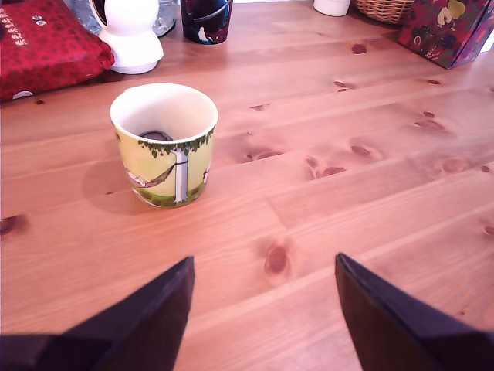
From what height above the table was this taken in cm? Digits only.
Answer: 24.7
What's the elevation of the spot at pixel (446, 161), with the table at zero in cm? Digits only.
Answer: 0.0
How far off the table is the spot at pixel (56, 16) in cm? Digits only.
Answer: 5.5
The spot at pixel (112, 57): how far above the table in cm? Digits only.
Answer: 3.1
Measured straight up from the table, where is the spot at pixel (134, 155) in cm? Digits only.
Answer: 6.2
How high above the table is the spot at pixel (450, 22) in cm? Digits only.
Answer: 6.9
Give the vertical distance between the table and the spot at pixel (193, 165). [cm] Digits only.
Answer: 5.1
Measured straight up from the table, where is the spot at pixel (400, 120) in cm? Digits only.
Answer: 0.0
